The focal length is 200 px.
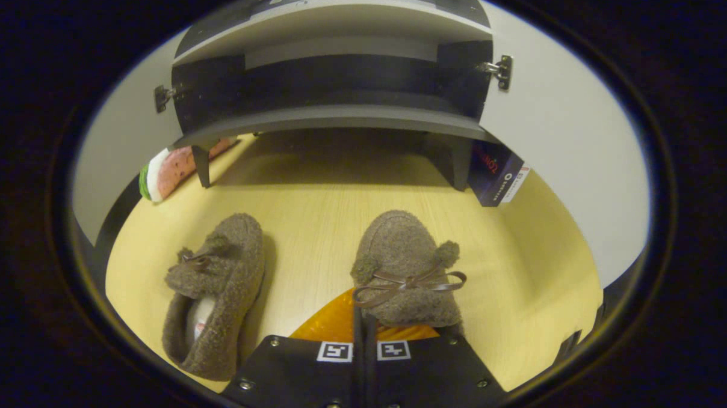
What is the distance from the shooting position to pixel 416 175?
323 mm

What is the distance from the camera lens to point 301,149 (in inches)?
15.19

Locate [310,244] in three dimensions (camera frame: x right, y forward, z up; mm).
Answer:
(-63, 216, -54)

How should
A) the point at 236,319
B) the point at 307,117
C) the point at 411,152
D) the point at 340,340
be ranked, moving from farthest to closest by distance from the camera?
the point at 411,152
the point at 307,117
the point at 236,319
the point at 340,340

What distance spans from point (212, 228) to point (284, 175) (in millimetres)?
162

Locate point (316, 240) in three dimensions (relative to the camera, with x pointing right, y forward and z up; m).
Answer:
(-0.056, 0.221, -0.049)

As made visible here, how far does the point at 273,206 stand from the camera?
0.26 metres

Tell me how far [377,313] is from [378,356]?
3.9 cm

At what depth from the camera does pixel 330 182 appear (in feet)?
0.99

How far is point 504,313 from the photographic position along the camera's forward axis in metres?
0.14

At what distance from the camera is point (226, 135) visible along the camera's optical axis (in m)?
0.21

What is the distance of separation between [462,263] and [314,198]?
0.729 feet

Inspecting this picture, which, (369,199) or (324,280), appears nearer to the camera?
(324,280)

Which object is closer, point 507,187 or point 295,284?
point 295,284

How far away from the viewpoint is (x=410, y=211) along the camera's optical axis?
0.26m

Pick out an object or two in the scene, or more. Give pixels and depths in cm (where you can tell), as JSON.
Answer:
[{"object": "dark box", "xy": [498, 171], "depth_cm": 22.4}, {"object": "watermelon-slice toy", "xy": [166, 171]}]

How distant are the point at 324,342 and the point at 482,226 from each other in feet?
0.85

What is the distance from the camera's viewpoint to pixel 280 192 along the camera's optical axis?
28.2 centimetres
